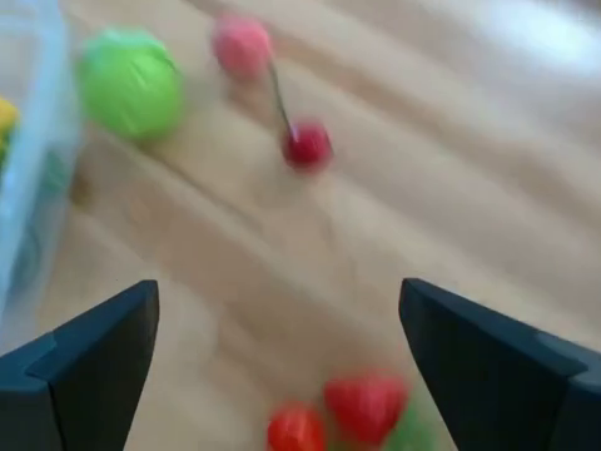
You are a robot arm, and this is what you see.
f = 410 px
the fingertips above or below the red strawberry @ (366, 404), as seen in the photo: above
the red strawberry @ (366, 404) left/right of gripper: right
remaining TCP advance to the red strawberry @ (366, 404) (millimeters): 33
